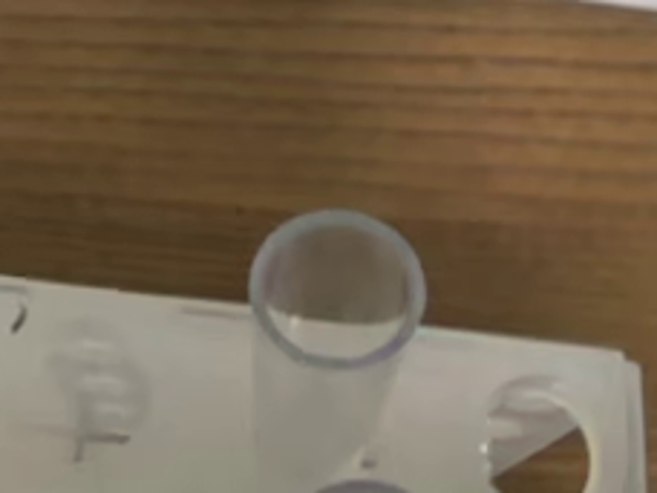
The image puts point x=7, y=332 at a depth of 4.9 in.
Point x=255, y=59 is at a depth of 10.2 in.
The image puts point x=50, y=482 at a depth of 4.7 in.
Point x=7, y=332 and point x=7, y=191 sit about 4.6 in from each other.
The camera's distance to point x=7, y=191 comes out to 9.1 in.
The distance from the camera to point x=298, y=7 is 10.5 in.
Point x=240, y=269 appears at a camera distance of 9.1 in.
